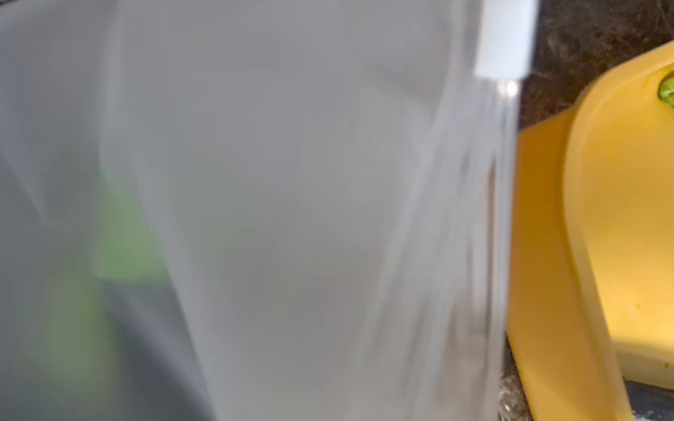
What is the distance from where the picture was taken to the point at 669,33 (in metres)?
0.358

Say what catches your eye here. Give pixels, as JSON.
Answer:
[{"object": "small white slider", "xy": [505, 31]}]

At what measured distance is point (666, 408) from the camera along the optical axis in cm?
27.4

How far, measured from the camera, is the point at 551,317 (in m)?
0.230

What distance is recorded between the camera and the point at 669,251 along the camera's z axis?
33.4 cm

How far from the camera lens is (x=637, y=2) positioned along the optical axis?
1.138 feet

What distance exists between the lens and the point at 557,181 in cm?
21.1

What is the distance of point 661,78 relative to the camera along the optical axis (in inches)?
13.26
